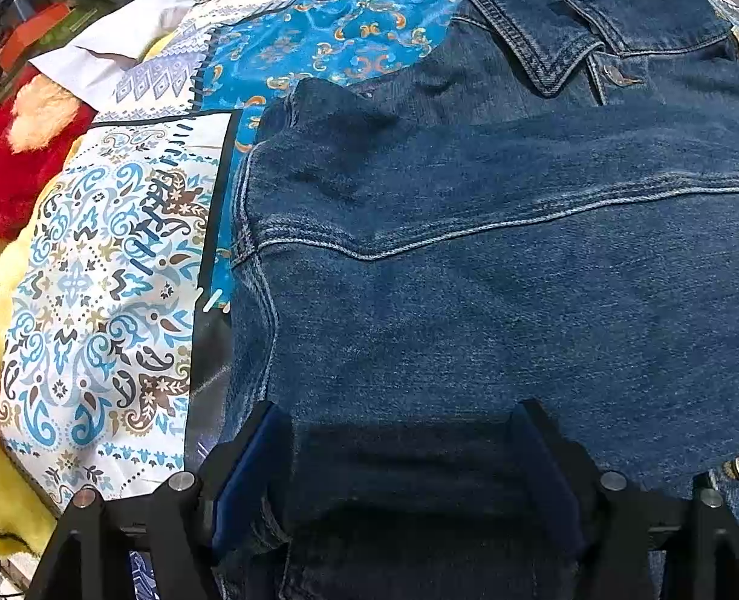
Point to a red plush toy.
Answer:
[16, 163]

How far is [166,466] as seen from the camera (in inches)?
5.65

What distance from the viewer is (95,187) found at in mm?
163

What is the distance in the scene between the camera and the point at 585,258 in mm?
118

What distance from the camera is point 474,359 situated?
12.2cm

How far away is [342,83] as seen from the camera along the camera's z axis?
0.712 feet

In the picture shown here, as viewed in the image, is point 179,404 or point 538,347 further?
point 179,404

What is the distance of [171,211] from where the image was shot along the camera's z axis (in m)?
0.175

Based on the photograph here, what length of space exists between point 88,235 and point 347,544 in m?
0.185

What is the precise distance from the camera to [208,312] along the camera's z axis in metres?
0.172

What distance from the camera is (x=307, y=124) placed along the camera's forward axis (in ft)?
0.554

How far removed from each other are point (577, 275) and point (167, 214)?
194 mm

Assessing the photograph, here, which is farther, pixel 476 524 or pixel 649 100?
pixel 649 100

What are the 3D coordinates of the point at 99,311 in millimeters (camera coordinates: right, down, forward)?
(-129, 4, 142)

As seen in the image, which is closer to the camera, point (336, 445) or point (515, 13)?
point (336, 445)

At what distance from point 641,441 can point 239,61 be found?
31.2 centimetres

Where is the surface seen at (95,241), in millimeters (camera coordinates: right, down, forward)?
(-140, -31, 150)

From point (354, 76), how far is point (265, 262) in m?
0.153
